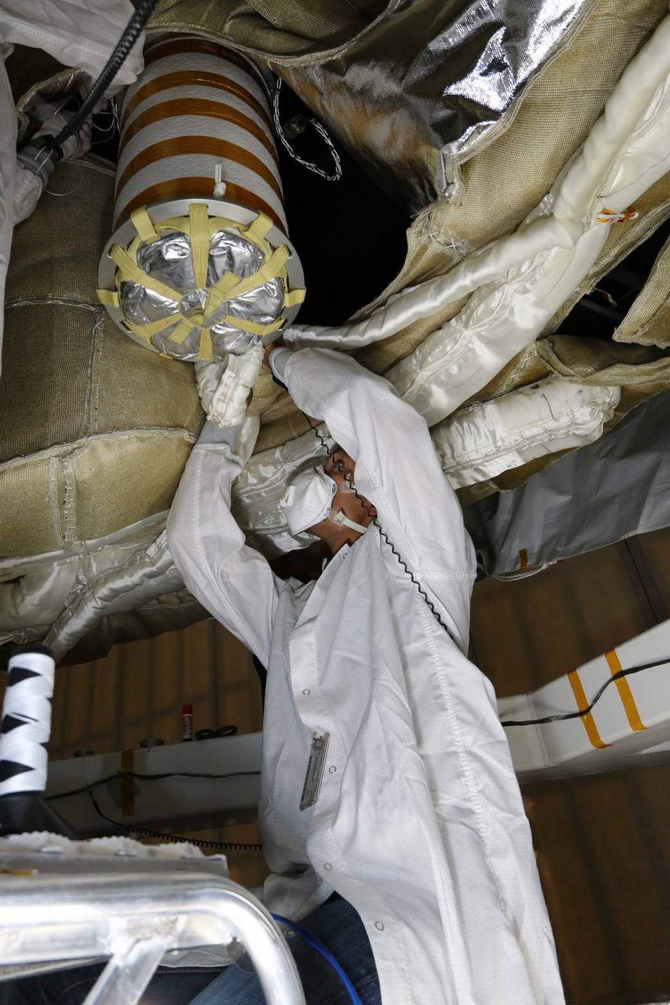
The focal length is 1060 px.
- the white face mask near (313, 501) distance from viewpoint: 214 cm.
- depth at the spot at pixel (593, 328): 210 cm.
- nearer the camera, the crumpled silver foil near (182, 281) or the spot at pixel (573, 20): The spot at pixel (573, 20).
